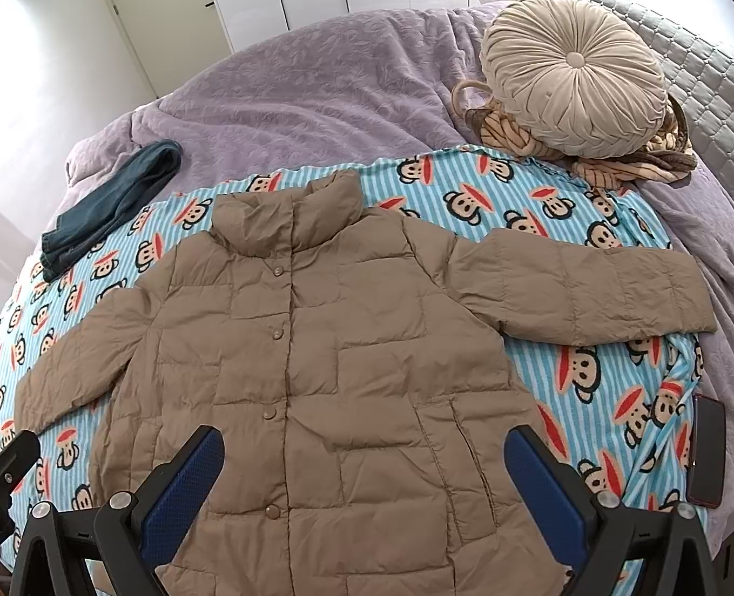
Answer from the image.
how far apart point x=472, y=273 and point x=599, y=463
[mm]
281
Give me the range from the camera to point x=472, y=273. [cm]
39
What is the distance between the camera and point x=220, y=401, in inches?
13
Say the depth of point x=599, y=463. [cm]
28
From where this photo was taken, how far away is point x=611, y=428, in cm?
30
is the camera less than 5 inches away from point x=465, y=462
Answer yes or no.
No.
